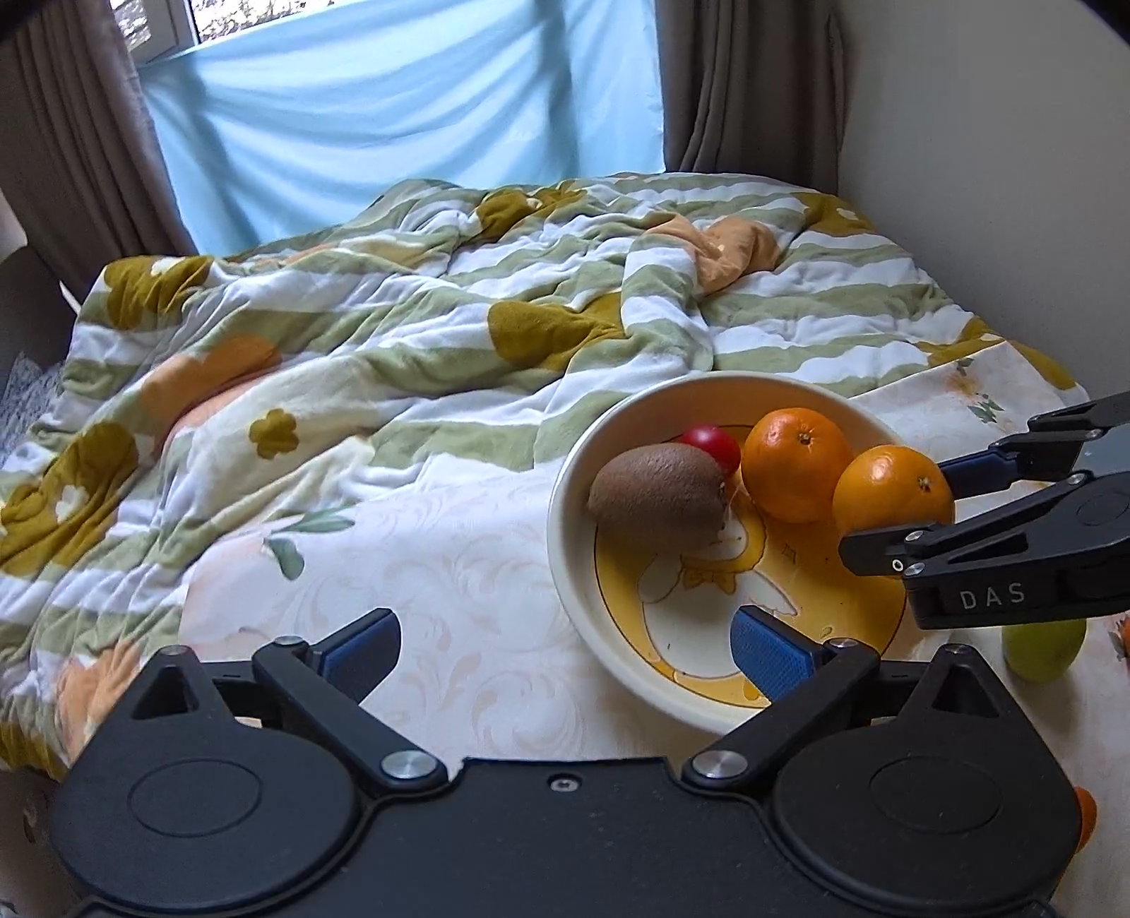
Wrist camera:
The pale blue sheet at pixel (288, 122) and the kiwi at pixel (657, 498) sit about 1387 mm from each other.
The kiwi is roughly 61 mm across.
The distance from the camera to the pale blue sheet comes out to 941 mm.
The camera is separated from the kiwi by 226 mm.
